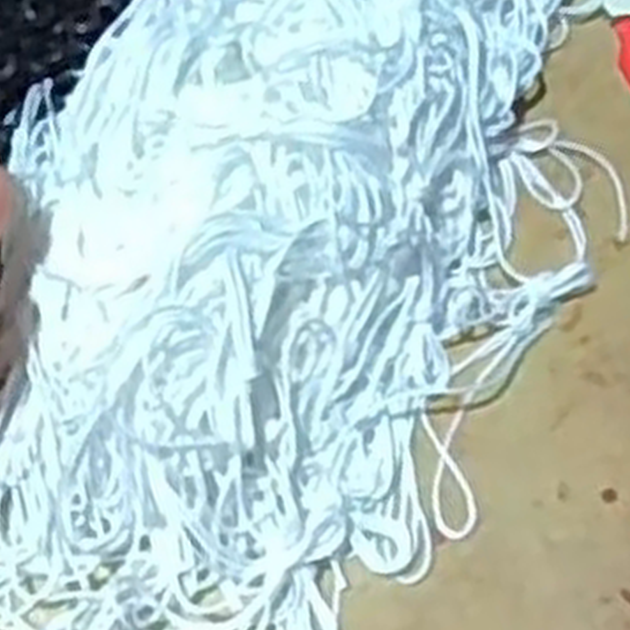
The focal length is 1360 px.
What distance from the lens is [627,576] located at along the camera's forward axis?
0.32m

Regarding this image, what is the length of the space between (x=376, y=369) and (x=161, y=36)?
0.328ft

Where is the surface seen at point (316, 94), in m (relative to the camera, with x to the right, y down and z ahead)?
(0.000, -0.053, 0.326)

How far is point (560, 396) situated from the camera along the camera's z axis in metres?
0.34

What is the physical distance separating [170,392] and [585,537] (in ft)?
0.35

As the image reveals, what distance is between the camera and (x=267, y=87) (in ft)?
1.08

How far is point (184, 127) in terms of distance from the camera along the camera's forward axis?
33.1 centimetres

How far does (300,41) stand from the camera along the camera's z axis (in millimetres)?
332

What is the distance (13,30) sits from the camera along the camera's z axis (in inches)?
14.60

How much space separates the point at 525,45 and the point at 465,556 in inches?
5.56

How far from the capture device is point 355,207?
1.061 ft

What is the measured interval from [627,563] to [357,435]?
0.231 ft

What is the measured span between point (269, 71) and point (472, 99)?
55mm

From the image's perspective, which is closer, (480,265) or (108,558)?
(108,558)

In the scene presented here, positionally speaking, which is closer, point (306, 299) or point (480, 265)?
point (306, 299)

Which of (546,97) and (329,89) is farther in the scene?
(546,97)

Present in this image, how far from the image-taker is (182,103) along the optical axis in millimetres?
333

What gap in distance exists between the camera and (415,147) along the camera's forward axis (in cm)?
33.5

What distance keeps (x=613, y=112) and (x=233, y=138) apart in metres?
0.12

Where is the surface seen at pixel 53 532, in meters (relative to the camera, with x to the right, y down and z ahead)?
(-0.063, 0.052, 0.325)

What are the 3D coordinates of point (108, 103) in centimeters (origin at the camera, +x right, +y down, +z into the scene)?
(-5.2, -5.3, 33.9)
